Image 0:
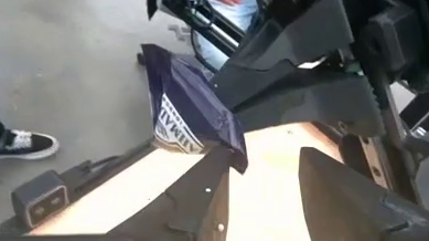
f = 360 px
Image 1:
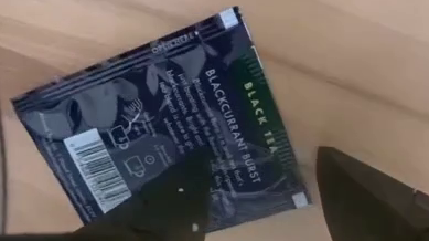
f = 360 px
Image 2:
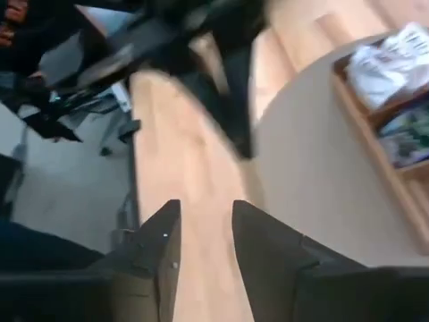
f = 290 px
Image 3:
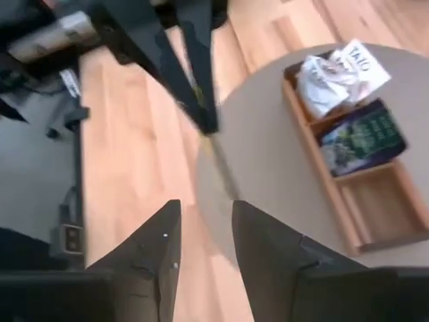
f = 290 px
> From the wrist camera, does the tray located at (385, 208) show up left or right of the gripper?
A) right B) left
A) right
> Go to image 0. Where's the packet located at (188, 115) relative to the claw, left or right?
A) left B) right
A) left
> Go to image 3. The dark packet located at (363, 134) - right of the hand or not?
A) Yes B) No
A) Yes
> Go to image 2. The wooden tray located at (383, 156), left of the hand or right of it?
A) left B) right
B) right
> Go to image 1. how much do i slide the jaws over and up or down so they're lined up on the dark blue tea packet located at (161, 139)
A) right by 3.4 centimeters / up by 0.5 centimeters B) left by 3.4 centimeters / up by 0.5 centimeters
B) left by 3.4 centimeters / up by 0.5 centimeters
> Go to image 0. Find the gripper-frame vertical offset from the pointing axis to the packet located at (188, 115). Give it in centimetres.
Up by 0.9 centimeters.
